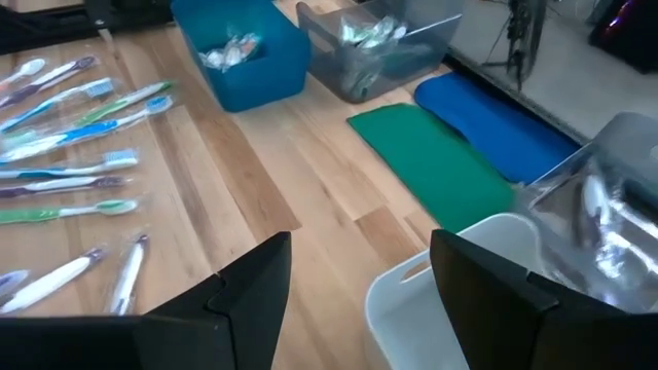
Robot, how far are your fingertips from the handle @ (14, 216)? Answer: approximately 351 mm
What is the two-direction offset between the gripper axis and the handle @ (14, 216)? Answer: 299 mm left and 75 mm down
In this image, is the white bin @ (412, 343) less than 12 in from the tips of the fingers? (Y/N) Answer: Y
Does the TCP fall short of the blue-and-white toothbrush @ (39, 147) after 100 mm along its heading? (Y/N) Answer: Y
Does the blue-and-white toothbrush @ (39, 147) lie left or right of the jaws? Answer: left
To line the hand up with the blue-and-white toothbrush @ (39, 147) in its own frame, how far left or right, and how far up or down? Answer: 317 mm left and 28 mm down
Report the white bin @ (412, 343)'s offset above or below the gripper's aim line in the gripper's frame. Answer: 143 mm down
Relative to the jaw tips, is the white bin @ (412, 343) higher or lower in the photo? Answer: lower
